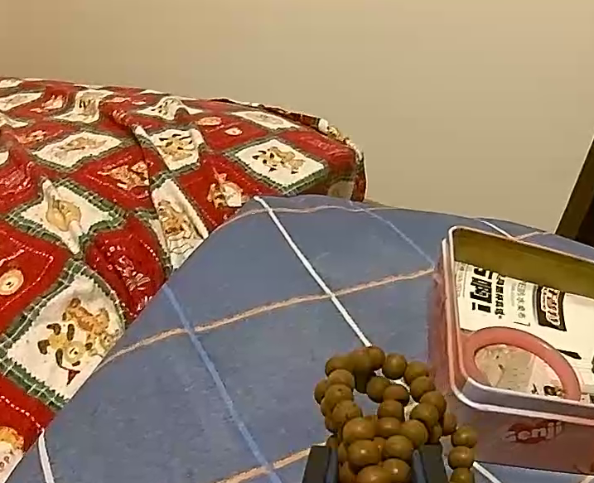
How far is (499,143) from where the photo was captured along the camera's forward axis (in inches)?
53.15

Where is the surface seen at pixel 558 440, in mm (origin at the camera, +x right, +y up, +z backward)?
(122, -91, -203)

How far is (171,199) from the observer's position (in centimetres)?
39.3

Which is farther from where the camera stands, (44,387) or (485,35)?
(485,35)

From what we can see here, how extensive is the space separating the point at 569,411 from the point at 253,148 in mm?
398

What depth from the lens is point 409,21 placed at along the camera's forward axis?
1.287 m

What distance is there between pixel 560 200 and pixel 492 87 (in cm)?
39.1

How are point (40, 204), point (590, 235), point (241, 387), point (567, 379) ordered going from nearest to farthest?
point (241, 387) < point (567, 379) < point (40, 204) < point (590, 235)

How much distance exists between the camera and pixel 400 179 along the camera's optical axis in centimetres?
151.6

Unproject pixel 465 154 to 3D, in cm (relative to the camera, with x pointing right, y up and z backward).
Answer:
(47.4, 26.1, -140.4)

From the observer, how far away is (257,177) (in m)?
0.462

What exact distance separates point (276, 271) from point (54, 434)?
168 mm

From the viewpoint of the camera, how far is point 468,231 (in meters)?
0.325

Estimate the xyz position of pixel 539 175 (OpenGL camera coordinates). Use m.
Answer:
(0.685, 0.211, -1.346)

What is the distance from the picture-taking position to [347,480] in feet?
0.362

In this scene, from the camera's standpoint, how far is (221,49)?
150.9 centimetres

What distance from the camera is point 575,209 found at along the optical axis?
1.346 m

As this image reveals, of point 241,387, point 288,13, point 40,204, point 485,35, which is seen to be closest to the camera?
point 241,387

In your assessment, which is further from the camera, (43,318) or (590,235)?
(590,235)

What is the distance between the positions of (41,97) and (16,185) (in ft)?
1.139

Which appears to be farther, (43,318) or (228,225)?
(228,225)

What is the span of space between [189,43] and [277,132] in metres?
1.143

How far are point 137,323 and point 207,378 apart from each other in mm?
56
